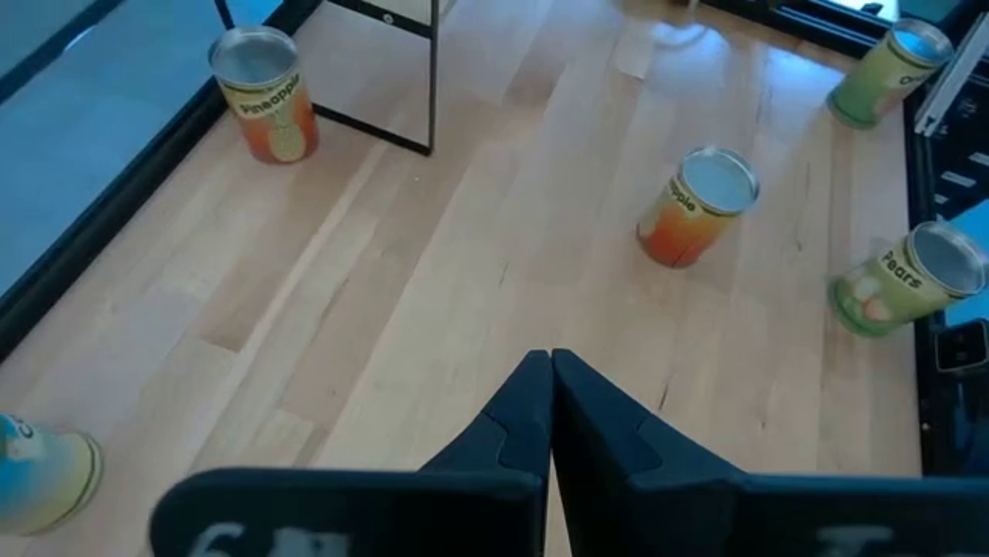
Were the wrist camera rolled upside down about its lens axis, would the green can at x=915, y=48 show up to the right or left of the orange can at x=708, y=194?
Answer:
left
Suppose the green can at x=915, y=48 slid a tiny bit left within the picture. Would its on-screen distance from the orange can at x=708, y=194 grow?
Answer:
no
